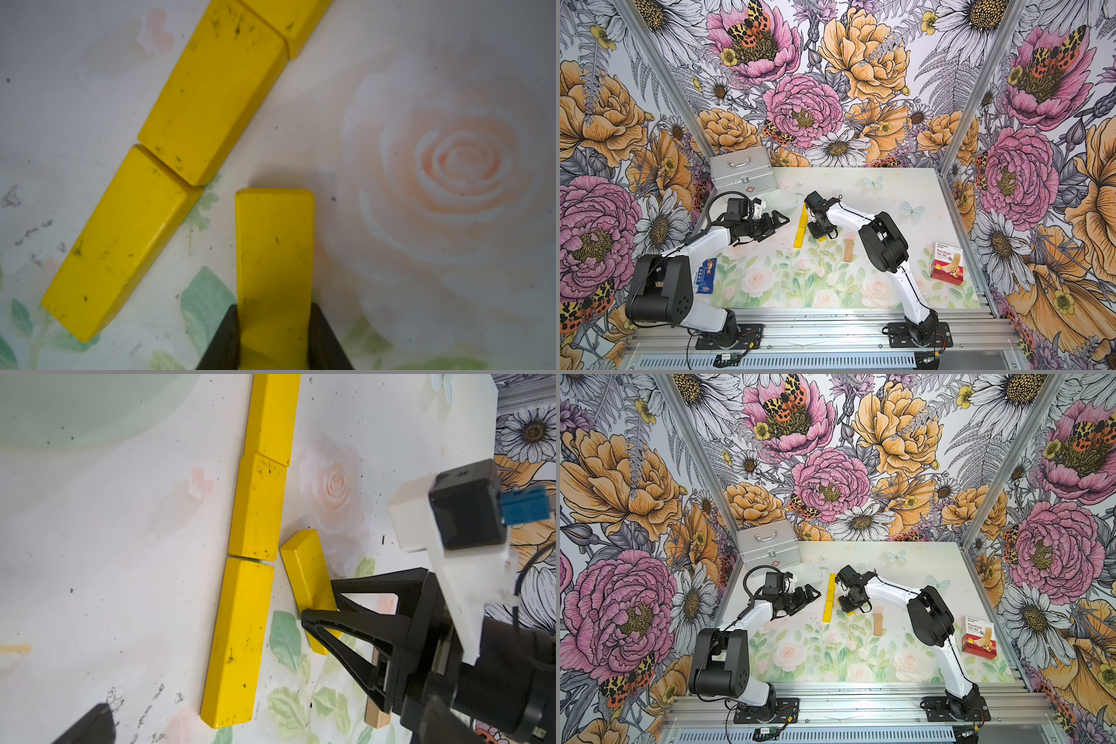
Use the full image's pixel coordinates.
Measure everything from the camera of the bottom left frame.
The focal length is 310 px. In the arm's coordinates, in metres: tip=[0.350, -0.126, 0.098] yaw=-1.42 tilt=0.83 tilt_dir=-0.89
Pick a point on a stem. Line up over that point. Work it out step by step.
Stem: pixel (260, 505)
Where the gripper would land: (153, 640)
Error right in the image ≈ 0.063 m
Error up in the image ≈ 0.064 m
Image right, in the arm's axes = (cos(yaw), sin(yaw)) = (cos(-1.42), sin(-1.42)) = (0.150, -0.989)
Image up, in the arm's axes = (-sin(yaw), cos(yaw)) = (0.989, 0.150)
Move = error right × image right + error up × image up = 0.063 × (0.150, -0.989) + 0.064 × (0.989, 0.150) = (0.073, -0.053) m
Goal = tip + move = (0.350, -0.126) + (0.073, -0.053) = (0.423, -0.179) m
Distance to move = √(0.073² + (-0.053)²) = 0.090 m
Lined up before moving (within 0.02 m)? 0.090 ≥ 0.02, so no
